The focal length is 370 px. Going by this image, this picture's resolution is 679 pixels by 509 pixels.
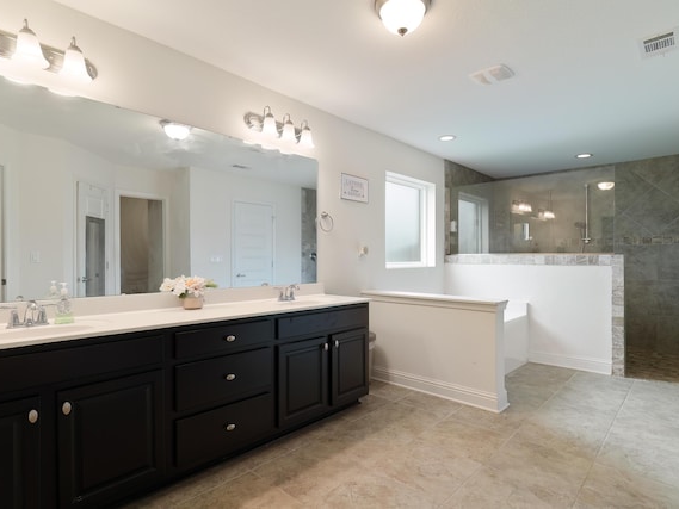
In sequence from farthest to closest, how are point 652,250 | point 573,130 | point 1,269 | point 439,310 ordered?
point 652,250 > point 573,130 > point 439,310 > point 1,269

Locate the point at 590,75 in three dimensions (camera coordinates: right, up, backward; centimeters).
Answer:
(168, 120, -245)

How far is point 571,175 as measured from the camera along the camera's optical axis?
435 cm

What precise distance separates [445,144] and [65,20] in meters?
3.32

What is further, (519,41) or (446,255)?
(446,255)

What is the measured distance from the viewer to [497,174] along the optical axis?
5474 mm

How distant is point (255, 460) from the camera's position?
201cm

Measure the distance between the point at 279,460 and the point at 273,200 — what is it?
5.70ft

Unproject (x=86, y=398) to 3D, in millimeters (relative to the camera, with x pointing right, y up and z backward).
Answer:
(-1011, -578, -1505)

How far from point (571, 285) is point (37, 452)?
13.5ft

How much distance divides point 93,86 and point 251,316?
147 centimetres

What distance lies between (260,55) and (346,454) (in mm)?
2414

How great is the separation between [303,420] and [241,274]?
3.41ft

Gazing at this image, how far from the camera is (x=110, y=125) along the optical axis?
2.07m

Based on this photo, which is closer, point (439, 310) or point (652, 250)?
point (439, 310)

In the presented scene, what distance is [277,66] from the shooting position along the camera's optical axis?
2.41 metres

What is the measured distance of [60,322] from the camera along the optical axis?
1.78 meters

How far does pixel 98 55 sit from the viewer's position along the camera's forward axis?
1.98 meters

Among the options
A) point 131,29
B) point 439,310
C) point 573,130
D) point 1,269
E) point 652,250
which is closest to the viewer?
point 1,269

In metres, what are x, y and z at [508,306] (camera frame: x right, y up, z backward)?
(1.88, -0.58, -4.06)

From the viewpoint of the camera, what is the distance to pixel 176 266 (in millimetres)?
2280

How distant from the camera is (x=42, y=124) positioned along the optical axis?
6.11 ft

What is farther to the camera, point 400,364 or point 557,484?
point 400,364
